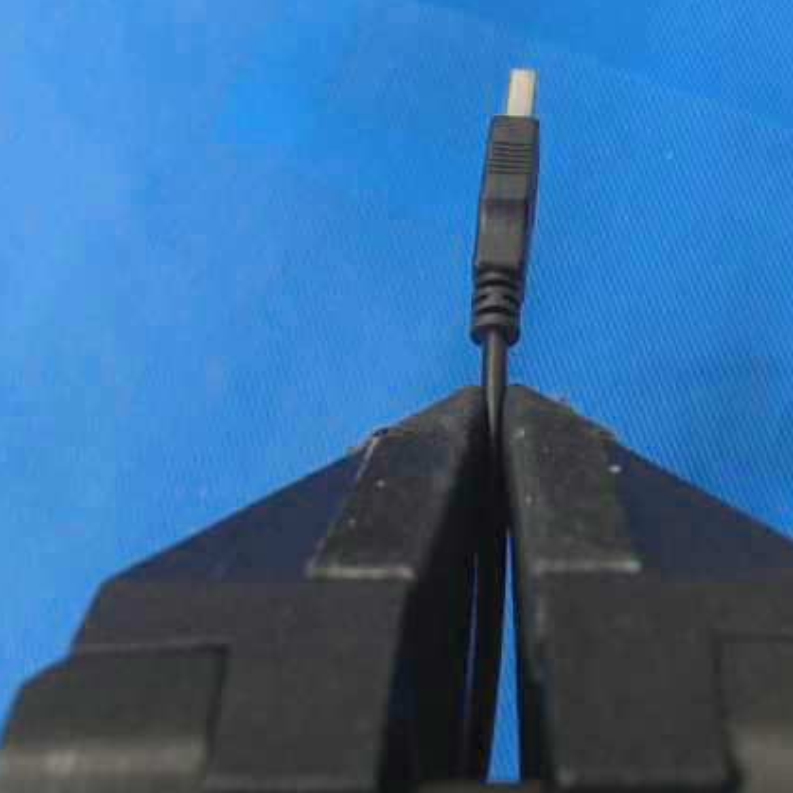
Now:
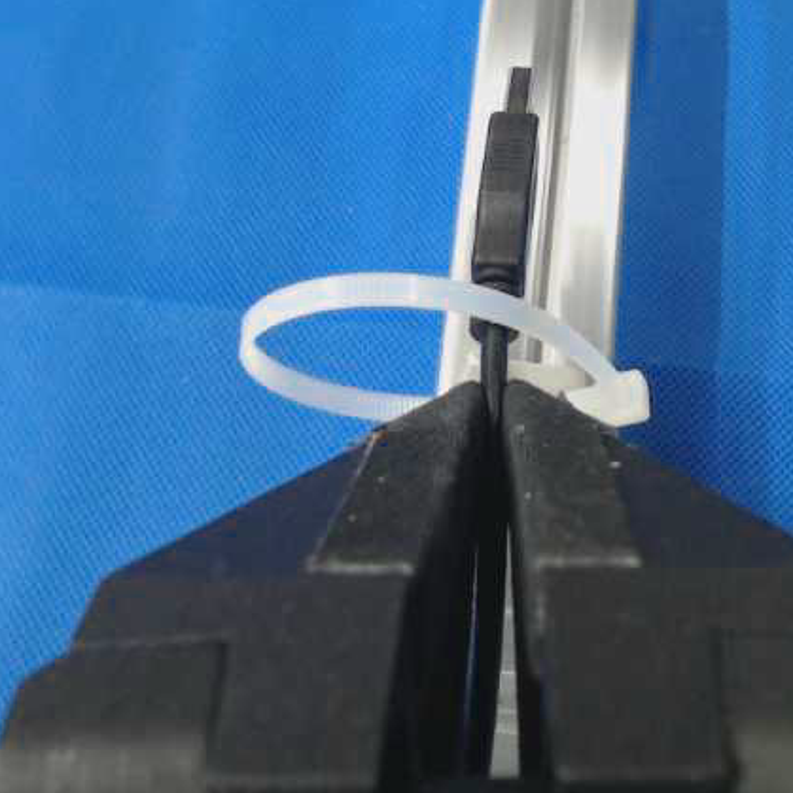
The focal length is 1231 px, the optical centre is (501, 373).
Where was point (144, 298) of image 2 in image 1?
[638, 47]
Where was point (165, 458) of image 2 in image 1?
[638, 189]
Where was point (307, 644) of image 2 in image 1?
on the gripper
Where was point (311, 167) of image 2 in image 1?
out of view
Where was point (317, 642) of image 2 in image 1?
on the gripper
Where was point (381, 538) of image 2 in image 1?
on the gripper
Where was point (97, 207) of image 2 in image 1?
out of view
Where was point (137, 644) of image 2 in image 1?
on the gripper
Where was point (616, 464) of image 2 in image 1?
on the gripper
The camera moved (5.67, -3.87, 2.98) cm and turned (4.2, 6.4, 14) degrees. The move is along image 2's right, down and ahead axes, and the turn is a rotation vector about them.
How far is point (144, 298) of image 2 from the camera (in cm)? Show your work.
In image 1: (638, 47)
Lens distortion: small
With the camera's turn undone = (638, 47) rotated by (-4.2, -6.4, -14) degrees = (430, 136)
Shift in x = 430 - 144 = 286 px
Pixels from centre = 430 - 501 = -71 px
Depth = (focal length × move right - pixels from centre × move ahead) / shift = (1231 × 5.67 - (-71) × 2.98) / 286 = (6979.77 - (-211.58)) / 286 = 7191.35 / 286 = 25.1 cm
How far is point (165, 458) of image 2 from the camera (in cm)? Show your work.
In image 1: (638, 189)
Lens distortion: small
With the camera's turn undone = (638, 189) rotated by (-4.2, -6.4, -14) degrees = (464, 270)
Shift in x = 464 - 165 = 299 px
Pixels from centre = 464 - 501 = -37 px
Depth = (focal length × move right - pixels from centre × move ahead) / shift = (1231 × 5.67 - (-37) × 2.98) / 299 = (6979.77 - (-110.26)) / 299 = 7090.03 / 299 = 23.7 cm
